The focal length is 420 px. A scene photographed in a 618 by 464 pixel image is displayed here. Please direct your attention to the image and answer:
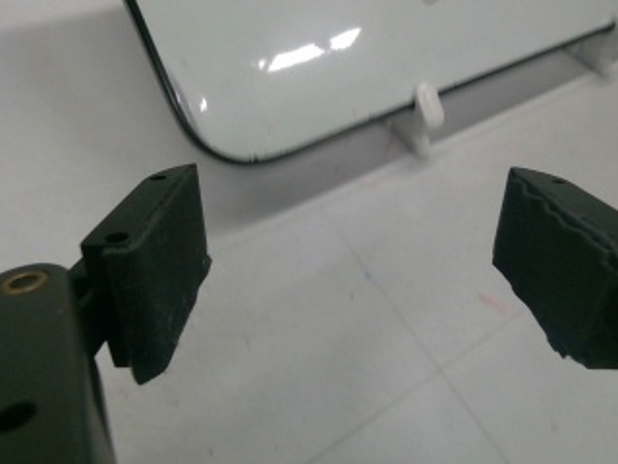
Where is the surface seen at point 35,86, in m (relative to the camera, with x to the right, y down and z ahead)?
(-0.154, -0.083, 0.242)

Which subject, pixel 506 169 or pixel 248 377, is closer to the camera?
pixel 248 377

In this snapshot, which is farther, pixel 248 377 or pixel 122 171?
pixel 122 171

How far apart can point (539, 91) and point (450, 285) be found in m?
0.17

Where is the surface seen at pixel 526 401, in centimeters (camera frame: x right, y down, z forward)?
(8.6, 6.7, 16.2)

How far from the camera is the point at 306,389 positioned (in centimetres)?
16.0

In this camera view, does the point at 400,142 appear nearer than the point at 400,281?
No

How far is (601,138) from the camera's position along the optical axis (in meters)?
0.25

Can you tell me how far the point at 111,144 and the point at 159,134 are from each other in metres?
0.03

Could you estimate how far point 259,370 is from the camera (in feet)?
0.54

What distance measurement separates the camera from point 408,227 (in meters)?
0.20

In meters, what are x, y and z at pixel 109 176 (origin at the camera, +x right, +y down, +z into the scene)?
(-0.098, -0.027, 0.210)

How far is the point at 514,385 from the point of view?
16.5 centimetres

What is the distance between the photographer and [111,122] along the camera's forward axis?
0.23m

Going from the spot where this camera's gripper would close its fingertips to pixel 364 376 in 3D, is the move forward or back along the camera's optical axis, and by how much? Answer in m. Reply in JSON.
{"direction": "forward", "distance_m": 0.057}

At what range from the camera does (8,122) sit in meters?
0.23

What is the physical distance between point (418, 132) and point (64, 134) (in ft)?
0.61

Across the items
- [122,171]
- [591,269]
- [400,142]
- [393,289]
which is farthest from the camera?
[400,142]

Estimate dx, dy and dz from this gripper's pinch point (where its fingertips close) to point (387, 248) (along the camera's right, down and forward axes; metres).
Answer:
(0.028, 0.012, 0.090)

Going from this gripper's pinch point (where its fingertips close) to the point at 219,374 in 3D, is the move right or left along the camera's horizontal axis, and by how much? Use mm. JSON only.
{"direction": "left", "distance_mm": 43}

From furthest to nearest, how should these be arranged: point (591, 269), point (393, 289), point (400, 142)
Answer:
point (400, 142) → point (393, 289) → point (591, 269)

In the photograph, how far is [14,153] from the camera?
0.21 m

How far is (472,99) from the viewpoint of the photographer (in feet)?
0.85

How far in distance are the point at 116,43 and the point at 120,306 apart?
0.25m

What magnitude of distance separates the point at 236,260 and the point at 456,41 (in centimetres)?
15.8

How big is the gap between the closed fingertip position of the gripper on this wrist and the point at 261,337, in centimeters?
8.3

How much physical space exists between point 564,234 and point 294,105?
12.9 cm
